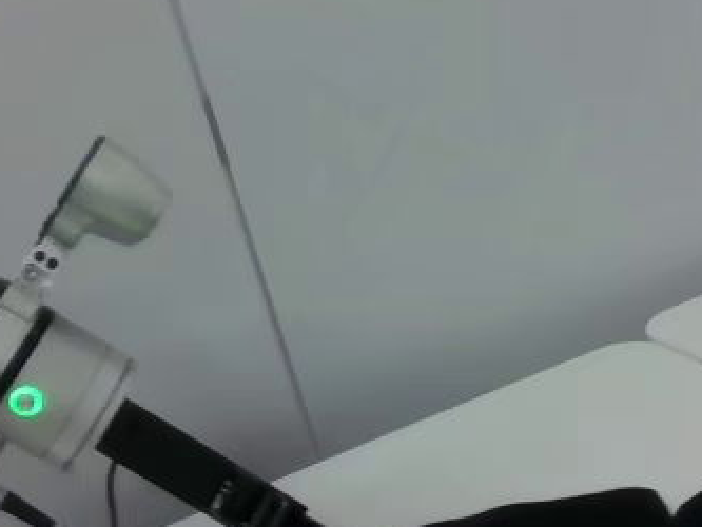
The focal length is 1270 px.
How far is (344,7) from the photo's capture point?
77.2 cm

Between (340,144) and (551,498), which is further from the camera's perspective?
(340,144)

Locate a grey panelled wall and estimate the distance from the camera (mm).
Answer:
[477,15], 795 mm

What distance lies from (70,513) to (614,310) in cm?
38.1

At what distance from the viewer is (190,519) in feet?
2.46

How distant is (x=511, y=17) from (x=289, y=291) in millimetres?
222

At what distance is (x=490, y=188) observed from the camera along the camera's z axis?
32.58 inches

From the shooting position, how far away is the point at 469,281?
841mm

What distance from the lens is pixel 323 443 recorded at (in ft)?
2.76

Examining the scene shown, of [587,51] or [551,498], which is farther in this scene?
[587,51]

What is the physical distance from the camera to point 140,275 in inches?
30.80

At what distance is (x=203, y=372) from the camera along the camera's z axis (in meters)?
0.81

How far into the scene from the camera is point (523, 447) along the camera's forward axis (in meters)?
0.71

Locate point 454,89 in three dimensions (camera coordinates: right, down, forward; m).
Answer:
(0.065, -0.110, 0.804)

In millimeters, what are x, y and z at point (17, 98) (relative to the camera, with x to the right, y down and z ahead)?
(-193, -96, 735)

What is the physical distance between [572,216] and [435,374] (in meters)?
0.14

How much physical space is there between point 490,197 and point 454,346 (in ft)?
0.34

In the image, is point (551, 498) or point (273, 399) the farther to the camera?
point (273, 399)
